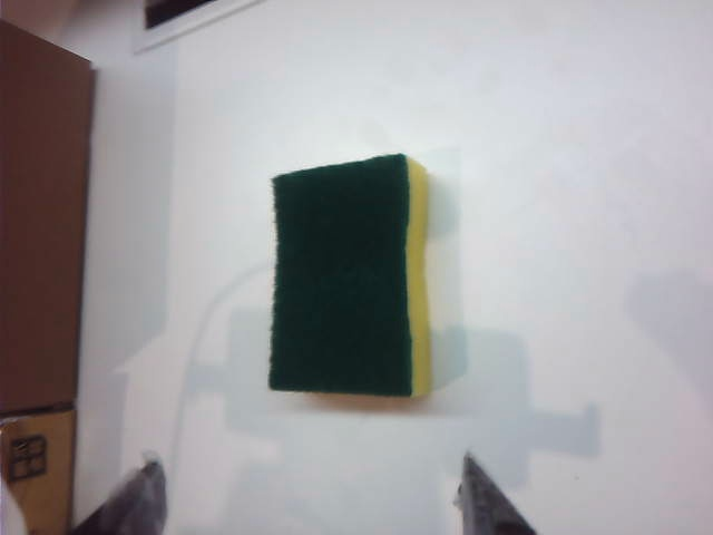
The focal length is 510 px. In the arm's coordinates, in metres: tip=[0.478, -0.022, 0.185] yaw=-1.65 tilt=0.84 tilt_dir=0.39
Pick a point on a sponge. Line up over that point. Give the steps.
Sponge: pixel (350, 309)
Spot straight below the gripper: (494, 405)
Gap right in the picture ≈ -0.055 m
Gap up in the picture ≈ 0.040 m
Picture right, in the arm's axes = (cos(yaw), sin(yaw)) = (cos(-1.65), sin(-1.65)) = (-0.079, -0.997)
Picture up, in the arm's axes = (-sin(yaw), cos(yaw)) = (0.997, -0.079)
Move = gap right * picture right + gap up * picture up = -0.055 * (-0.079, -0.997) + 0.040 * (0.997, -0.079) = (0.044, 0.052) m
New position = tip + move = (0.478, -0.022) + (0.044, 0.052) = (0.522, 0.030) m
Distance to move = sqrt(0.044^2 + 0.052^2) = 0.068 m
Lined up before the move (within 0.02 m)? 0.068 >= 0.02, so no
